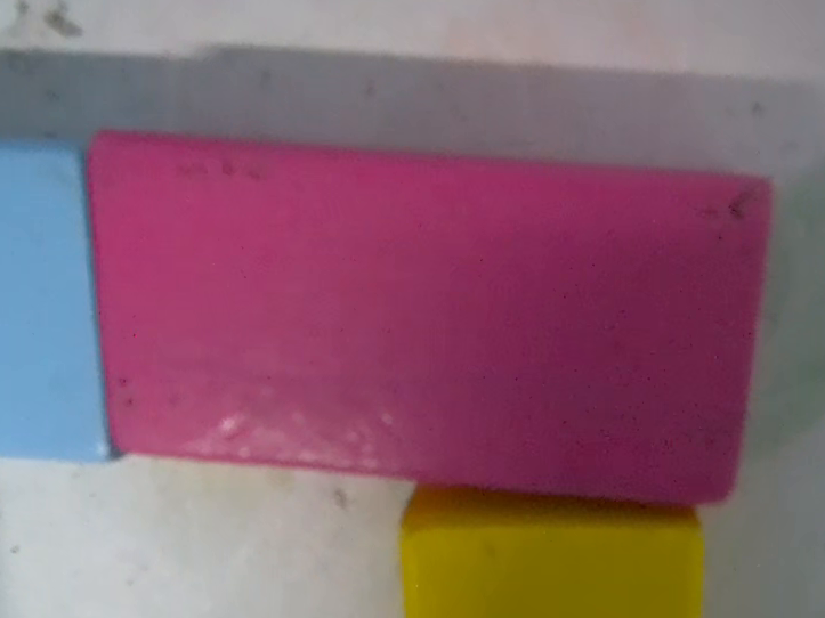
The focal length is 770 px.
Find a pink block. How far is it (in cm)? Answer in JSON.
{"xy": [458, 322], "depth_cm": 6.8}
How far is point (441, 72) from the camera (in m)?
0.08
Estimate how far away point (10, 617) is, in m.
0.10
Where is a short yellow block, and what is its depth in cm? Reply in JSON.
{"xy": [549, 592], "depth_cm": 7.5}
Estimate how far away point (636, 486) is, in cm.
7.1
